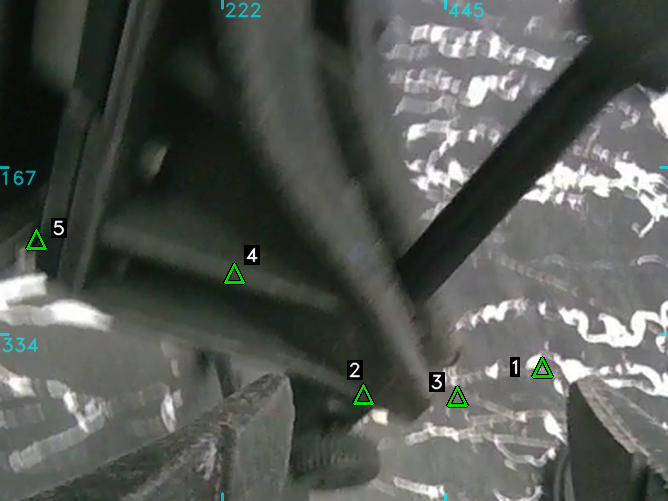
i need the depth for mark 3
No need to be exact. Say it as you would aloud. thirty-nine centimetres
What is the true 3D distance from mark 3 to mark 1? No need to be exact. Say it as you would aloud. seven centimetres
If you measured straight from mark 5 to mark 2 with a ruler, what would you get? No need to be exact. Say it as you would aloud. seven centimetres
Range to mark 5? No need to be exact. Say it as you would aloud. fifteen centimetres
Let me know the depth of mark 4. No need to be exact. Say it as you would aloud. fifteen centimetres
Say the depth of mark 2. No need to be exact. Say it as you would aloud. seventeen centimetres
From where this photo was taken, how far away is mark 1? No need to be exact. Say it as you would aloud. forty-three centimetres
